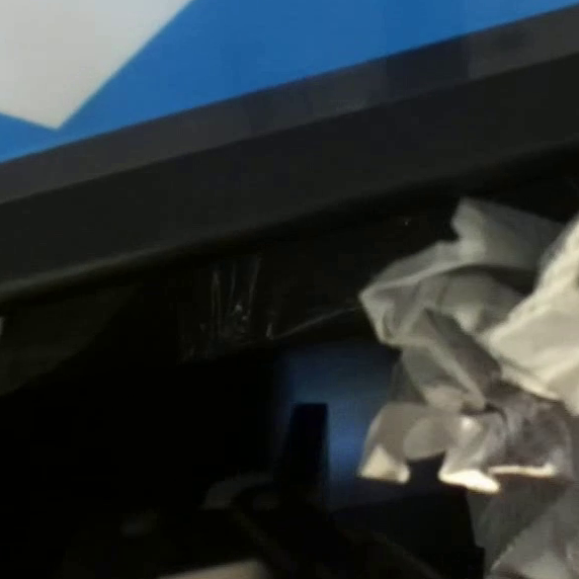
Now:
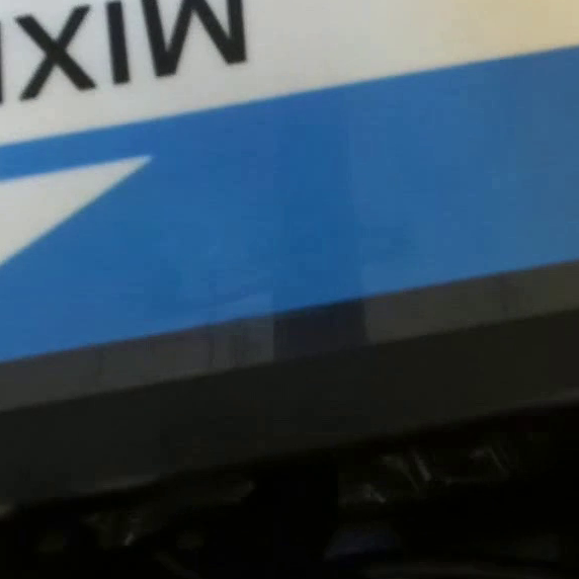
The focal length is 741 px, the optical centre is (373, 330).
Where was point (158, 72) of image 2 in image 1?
out of view
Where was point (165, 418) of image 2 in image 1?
[310, 150]
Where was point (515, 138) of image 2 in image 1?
out of view
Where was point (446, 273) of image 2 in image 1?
[550, 3]
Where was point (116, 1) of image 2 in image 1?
out of view
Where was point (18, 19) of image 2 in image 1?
out of view
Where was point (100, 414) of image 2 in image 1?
[257, 150]
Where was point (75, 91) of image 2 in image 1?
out of view
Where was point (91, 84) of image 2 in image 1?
out of view
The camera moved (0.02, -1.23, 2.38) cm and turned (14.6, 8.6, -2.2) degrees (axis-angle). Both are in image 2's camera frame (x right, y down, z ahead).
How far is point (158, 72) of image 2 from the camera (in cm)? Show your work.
Match in image 1: out of view, so can't triangulate
Estimated depth ~ 13.1 cm
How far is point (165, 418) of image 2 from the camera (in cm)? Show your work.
Match in image 1: (310, 150)
Lens distortion: small
Corrected for the turn = (310, 150) rotated by (-14.6, -8.6, 2.2) degrees = (202, 336)
Shift in y = 336 - 418 = -82 px
Pixels from centre = 336 - 330 = 6 px
Depth = (focal length * move down - pixels from centre * move ahead) / shift = (741 * (-1.23) - 6 * 2.38) / (-82) = (-911.43 - 14.28) / (-82) = -925.71 / (-82) = 11.3 cm
